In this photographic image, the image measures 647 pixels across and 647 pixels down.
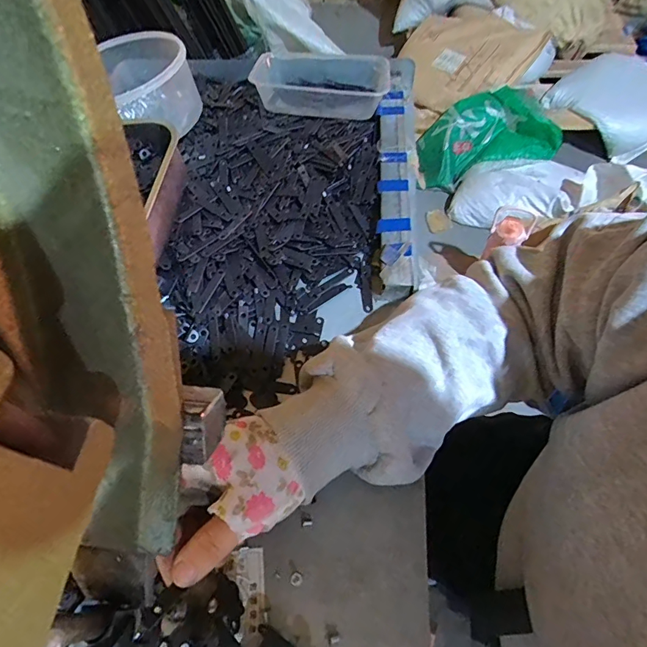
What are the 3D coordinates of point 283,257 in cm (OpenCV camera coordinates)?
(-3.9, -6.5, 41.6)

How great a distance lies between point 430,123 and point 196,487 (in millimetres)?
1723

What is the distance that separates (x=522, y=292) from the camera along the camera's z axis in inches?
12.08

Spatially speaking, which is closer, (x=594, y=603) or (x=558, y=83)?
(x=594, y=603)

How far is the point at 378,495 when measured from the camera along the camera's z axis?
312 millimetres

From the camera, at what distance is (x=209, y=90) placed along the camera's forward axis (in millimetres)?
543

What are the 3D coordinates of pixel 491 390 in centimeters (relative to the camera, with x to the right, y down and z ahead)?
(12.0, 4.8, 30.5)

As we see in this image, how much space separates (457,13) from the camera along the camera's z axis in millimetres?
1810

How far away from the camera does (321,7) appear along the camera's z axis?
94.02 inches

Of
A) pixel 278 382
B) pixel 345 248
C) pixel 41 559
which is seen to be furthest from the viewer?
pixel 345 248

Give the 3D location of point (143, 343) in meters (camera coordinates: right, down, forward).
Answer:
(-0.050, 0.006, 0.118)

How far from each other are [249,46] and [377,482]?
1.728 m

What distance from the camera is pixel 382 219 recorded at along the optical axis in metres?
0.429

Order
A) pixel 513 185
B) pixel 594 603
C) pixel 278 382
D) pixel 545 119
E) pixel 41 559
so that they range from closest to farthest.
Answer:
pixel 41 559 → pixel 594 603 → pixel 278 382 → pixel 513 185 → pixel 545 119

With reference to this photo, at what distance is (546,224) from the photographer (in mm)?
1364

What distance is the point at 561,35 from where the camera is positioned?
169.6 cm

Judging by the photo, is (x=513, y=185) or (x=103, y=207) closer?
(x=103, y=207)

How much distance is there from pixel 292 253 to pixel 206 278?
0.283 feet

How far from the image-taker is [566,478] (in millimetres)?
287

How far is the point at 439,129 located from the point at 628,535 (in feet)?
5.444

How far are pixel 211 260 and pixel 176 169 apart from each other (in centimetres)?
9.3

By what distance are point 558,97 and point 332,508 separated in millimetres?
1946

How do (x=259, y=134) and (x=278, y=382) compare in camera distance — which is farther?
(x=259, y=134)
